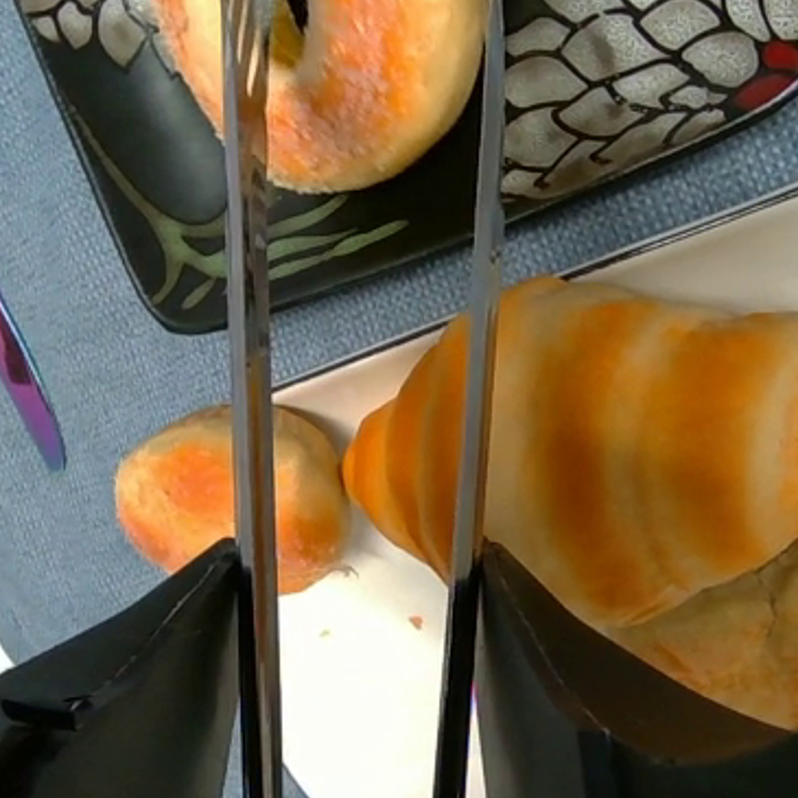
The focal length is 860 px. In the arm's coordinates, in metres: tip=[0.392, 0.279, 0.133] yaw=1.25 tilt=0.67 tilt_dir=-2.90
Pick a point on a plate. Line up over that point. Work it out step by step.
Plate: pixel (654, 38)
Spot straight below the gripper: (446, 480)
Gap right in the image ≈ 0.029 m
Gap up in the image ≈ 0.094 m
Image right, in the arm's axes = (cos(yaw), sin(yaw)) = (cos(1.25), sin(1.25)) = (0.315, 0.949)
Image up, in the arm's axes = (-sin(yaw), cos(yaw)) = (-0.949, 0.315)
Move = gap right · image right + gap up · image up = 0.029 · (0.315, 0.949) + 0.094 · (-0.949, 0.315) = (-0.080, 0.057) m
Goal = tip + move = (0.392, 0.279) + (-0.080, 0.057) = (0.312, 0.336) m
Length of the move = √((-0.080)² + 0.057²) = 0.098 m
Lined up to begin with (within 0.02 m)? 0.098 ≥ 0.02, so no
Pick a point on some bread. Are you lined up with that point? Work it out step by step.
Bread: pixel (173, 486)
Spot straight below the gripper: (446, 480)
Gap right in the image ≈ -0.081 m
Gap up in the image ≈ -0.016 m
Image right, in the arm's axes = (cos(yaw), sin(yaw)) = (cos(1.25), sin(1.25)) = (0.315, 0.949)
Image up, in the arm's axes = (-sin(yaw), cos(yaw)) = (-0.949, 0.315)
Move = gap right · image right + gap up · image up = -0.081 · (0.315, 0.949) + (-0.016) · (-0.949, 0.315) = (-0.010, -0.082) m
Goal = tip + move = (0.392, 0.279) + (-0.010, -0.082) = (0.382, 0.197) m
Length of the move = √((-0.010)² + (-0.082)²) = 0.083 m
Lined up (within 0.02 m)? 0.083 ≥ 0.02, so no
